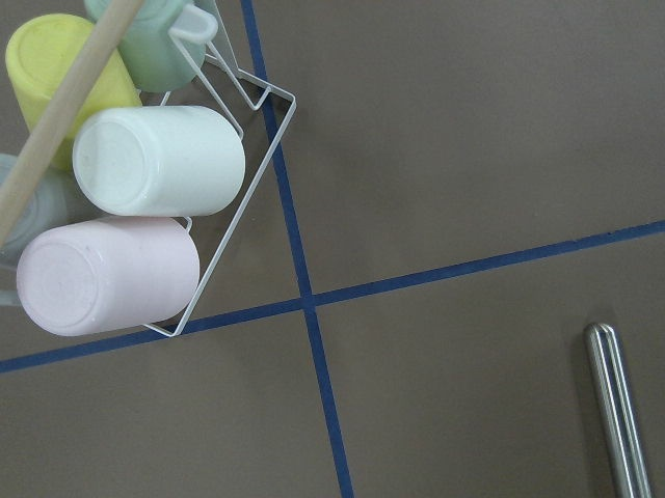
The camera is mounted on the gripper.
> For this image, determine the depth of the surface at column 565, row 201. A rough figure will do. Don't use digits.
Sixteen inches.
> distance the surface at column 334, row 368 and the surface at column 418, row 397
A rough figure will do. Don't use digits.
Three inches.
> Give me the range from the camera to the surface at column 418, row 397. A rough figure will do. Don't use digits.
Sixteen inches.
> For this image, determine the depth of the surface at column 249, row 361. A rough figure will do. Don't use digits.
Sixteen inches.
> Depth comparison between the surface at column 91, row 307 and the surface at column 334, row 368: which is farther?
The surface at column 334, row 368.
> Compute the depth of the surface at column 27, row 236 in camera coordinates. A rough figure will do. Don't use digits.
Ten inches.
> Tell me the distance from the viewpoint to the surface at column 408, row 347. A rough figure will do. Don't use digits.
Sixteen inches.
